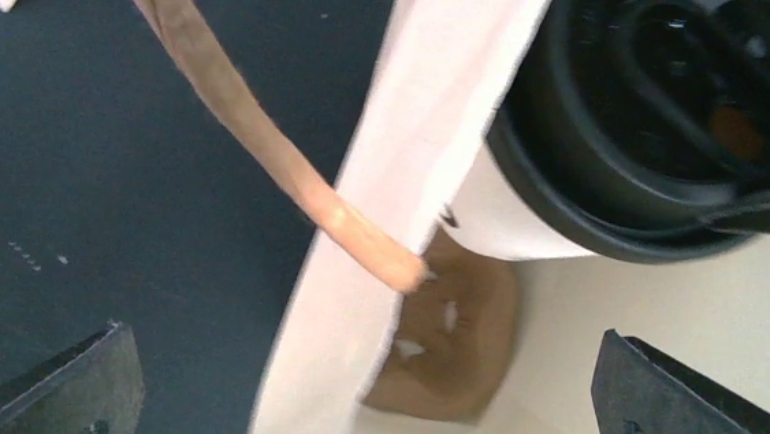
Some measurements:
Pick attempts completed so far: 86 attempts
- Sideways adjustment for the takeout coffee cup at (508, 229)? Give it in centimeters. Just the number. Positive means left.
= -4.2
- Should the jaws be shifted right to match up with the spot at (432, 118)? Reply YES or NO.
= YES
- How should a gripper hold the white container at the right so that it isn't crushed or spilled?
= Grip it gently around its sides and keep it upright.
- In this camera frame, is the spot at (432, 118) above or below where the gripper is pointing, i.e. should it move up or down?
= up
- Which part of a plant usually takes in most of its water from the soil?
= The roots take in most of a plant's water.
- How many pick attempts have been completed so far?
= So far, 86 attempts have been completed.
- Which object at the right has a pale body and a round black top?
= A cup with a lid
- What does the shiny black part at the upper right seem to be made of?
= It seems to be made of plastic.
